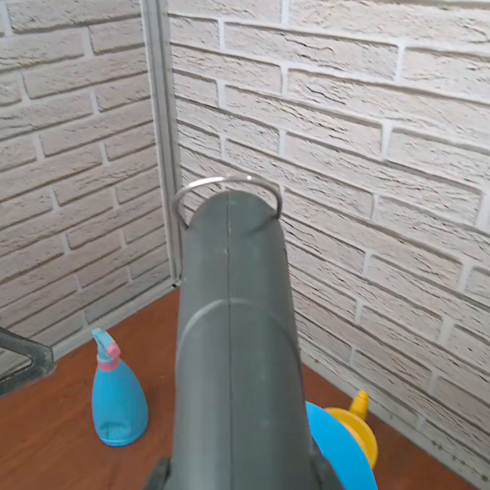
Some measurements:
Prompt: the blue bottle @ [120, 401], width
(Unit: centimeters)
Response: 7.1 cm

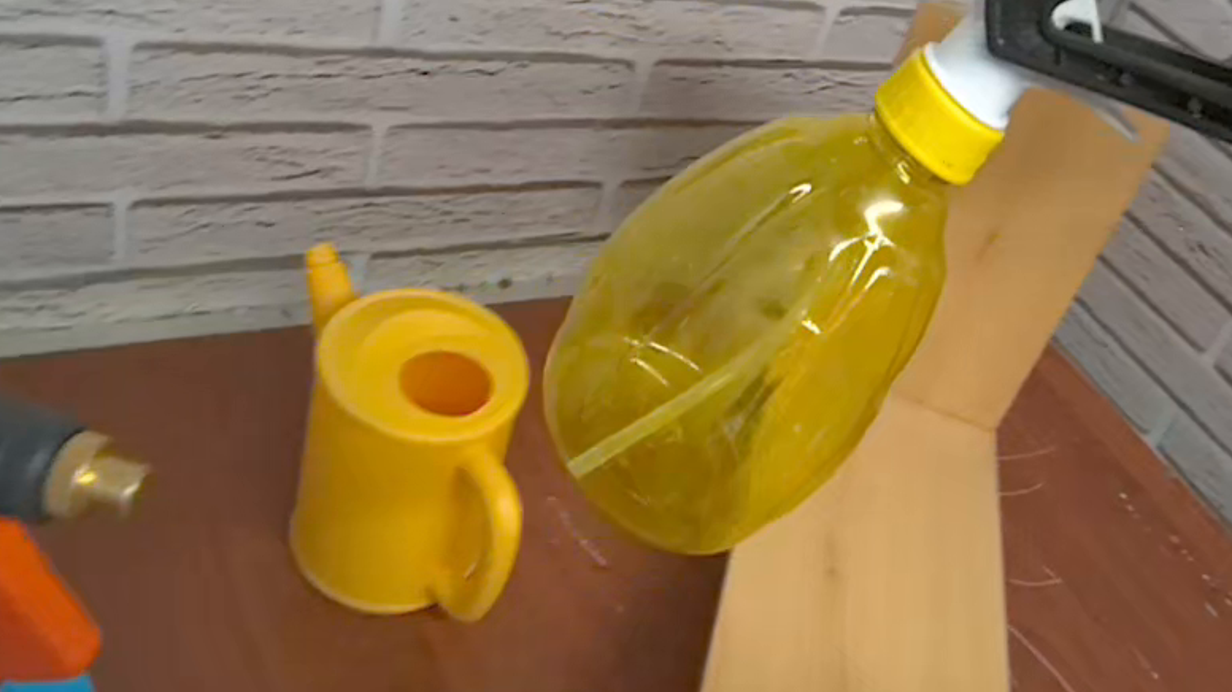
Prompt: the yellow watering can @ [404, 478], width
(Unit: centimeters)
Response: 8.9 cm

